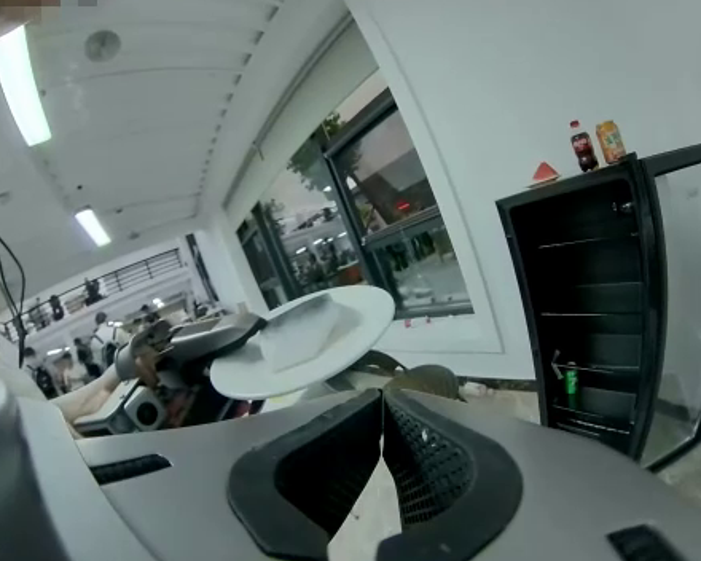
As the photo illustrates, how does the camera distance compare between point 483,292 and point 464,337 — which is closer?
point 483,292

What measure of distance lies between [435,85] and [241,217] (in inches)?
120.45

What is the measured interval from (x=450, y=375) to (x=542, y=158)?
939 millimetres

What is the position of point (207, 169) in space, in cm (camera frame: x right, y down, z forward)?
(-194.3, -145.4, 285.7)

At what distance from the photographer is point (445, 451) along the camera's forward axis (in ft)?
0.215

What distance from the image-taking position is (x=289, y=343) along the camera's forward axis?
0.544 feet

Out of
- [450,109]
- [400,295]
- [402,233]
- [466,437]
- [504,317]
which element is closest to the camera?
[466,437]

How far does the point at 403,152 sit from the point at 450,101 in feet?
1.845

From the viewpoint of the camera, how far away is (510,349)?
1018 mm

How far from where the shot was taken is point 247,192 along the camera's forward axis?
285.2 cm

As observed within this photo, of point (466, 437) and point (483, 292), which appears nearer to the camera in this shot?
point (466, 437)

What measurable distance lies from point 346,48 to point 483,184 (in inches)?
53.79

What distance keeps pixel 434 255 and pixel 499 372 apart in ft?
2.665

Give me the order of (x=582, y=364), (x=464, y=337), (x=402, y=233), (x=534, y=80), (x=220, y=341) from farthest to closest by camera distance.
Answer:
(x=402, y=233) → (x=464, y=337) → (x=582, y=364) → (x=534, y=80) → (x=220, y=341)

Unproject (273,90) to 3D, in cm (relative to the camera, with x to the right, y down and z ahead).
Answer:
(-70.8, -162.6, 172.0)

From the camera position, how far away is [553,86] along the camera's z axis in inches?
20.19

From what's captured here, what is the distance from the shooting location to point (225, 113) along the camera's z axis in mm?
2036

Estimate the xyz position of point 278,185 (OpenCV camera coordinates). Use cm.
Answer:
(-77.8, -98.9, 241.0)

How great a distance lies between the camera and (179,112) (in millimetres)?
1730

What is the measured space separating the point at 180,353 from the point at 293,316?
0.327 ft

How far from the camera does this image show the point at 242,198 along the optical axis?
300.4cm

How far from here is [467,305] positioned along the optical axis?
1.405m

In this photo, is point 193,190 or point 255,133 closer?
point 255,133
